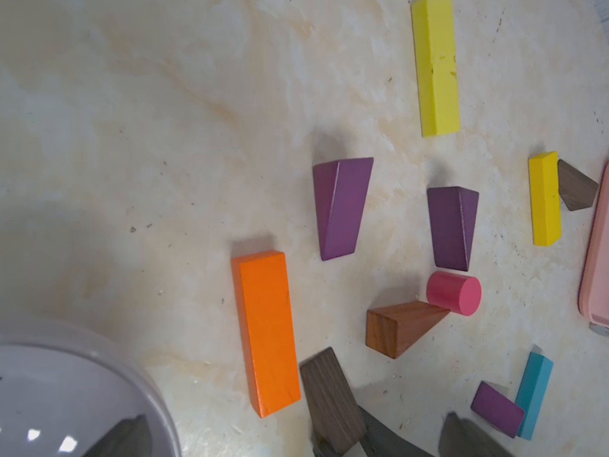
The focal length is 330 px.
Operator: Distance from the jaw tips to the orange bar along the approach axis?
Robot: About 8.5 centimetres
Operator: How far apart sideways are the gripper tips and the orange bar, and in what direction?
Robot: Left: 1.2 centimetres
